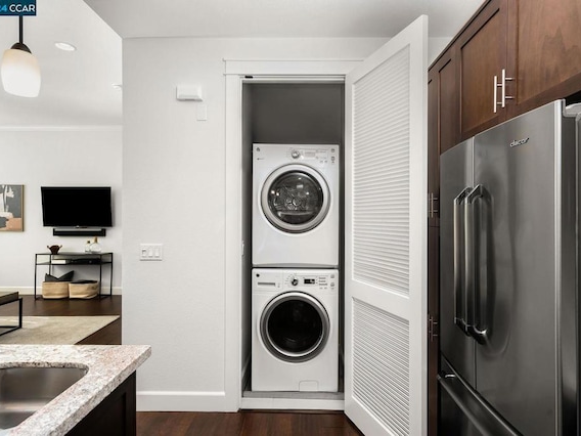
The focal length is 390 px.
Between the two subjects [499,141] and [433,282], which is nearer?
[499,141]

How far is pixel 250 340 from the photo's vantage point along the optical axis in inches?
131

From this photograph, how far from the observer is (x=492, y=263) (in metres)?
1.30

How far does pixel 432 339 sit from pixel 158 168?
6.72ft

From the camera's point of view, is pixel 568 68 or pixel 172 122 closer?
pixel 568 68

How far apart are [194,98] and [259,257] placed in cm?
119

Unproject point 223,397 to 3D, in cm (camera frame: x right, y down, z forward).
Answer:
(-45, 122, 266)

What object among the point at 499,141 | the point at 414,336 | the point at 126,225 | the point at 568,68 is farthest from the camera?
the point at 126,225

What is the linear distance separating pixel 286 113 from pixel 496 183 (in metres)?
2.98

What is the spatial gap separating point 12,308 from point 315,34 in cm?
564

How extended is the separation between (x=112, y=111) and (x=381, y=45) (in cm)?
420

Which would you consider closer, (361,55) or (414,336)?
(414,336)

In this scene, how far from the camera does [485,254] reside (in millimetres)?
1345

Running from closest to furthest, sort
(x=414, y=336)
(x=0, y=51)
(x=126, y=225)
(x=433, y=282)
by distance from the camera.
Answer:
(x=414, y=336), (x=433, y=282), (x=126, y=225), (x=0, y=51)

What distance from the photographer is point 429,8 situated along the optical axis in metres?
2.24

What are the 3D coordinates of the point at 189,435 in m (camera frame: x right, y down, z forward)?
(-0.61, 1.31, 2.37)

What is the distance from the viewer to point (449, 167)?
173 centimetres

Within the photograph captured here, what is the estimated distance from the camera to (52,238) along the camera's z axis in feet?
21.5

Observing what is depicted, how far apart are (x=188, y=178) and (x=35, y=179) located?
5247 mm

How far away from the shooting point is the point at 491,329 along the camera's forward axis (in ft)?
4.27

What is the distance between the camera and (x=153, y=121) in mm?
2669

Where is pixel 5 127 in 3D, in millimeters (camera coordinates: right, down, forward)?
(-4668, -1484, 6523)

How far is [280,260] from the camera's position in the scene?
2.91m
